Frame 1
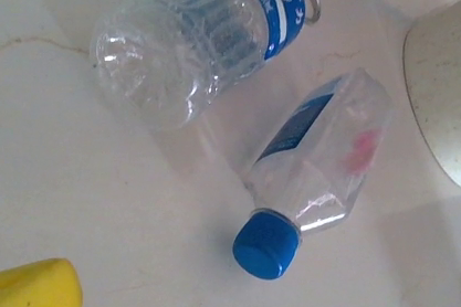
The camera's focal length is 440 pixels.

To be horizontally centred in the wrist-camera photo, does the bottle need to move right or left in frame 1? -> left
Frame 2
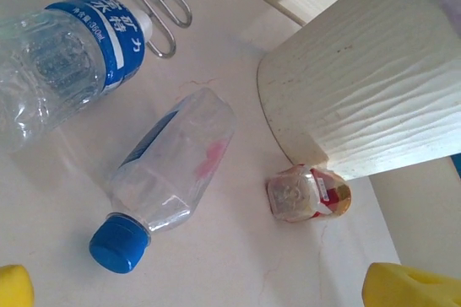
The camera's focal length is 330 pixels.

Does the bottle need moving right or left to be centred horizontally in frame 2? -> right
